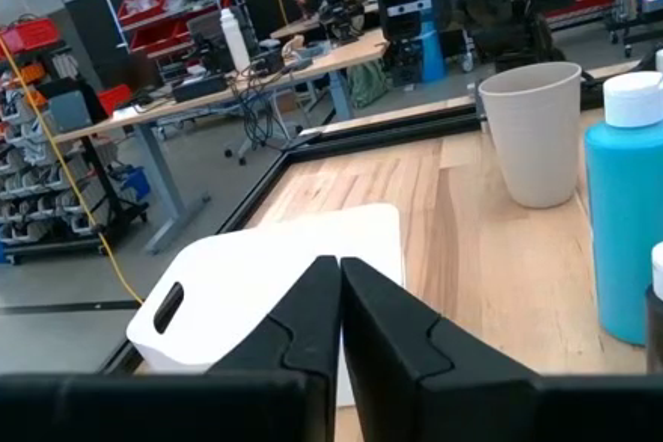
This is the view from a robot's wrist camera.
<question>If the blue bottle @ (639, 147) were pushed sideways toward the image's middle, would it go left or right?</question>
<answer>left</answer>
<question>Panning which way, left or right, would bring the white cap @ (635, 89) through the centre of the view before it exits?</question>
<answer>right</answer>
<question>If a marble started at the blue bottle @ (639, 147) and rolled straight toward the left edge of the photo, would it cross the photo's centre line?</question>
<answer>yes</answer>
